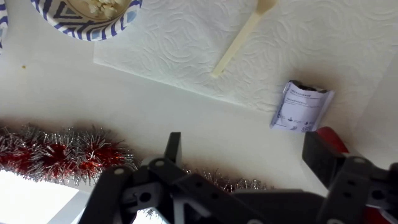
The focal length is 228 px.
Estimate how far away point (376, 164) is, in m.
0.315
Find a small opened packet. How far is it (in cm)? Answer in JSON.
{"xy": [301, 109], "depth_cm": 28.6}
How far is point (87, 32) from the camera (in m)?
0.271
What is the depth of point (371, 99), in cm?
28.5
